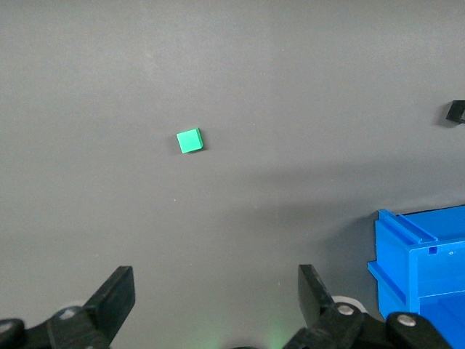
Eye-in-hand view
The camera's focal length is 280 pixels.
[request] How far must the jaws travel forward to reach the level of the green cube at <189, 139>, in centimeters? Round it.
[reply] approx. 34 cm
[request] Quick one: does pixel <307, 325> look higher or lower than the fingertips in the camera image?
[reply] lower
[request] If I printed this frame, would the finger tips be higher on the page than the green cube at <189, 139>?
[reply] no
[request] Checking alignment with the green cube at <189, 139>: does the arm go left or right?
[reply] left
